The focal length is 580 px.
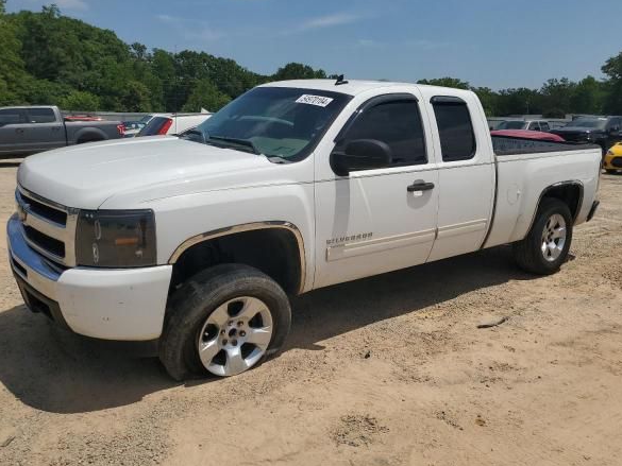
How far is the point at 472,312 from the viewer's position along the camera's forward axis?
5.18 m

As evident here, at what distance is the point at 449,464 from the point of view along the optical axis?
118 inches

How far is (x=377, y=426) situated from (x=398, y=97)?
8.26ft

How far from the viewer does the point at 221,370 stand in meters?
3.75

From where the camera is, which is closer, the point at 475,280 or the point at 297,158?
the point at 297,158

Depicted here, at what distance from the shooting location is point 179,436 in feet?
10.4

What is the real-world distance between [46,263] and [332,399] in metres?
1.91

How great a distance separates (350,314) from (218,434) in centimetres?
204

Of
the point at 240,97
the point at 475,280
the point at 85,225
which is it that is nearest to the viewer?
the point at 85,225

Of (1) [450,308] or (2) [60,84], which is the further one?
(2) [60,84]

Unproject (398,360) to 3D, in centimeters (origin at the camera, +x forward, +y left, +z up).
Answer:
(416, -62, -91)

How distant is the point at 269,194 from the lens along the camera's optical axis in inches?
146

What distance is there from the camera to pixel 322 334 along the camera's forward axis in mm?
4595

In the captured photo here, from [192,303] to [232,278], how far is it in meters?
0.29

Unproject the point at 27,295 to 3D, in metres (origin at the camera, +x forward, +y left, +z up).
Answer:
(3.80, 1.82, -0.40)

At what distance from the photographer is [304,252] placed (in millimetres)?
3982

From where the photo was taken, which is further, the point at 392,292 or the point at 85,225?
the point at 392,292

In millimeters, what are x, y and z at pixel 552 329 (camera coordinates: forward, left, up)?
(4796, -1992, -798)

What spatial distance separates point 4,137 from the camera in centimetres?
1636

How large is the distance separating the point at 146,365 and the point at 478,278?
12.0 ft

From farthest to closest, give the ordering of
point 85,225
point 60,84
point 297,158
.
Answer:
point 60,84
point 297,158
point 85,225

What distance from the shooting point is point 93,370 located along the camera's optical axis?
3864 mm

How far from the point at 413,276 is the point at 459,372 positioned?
215cm
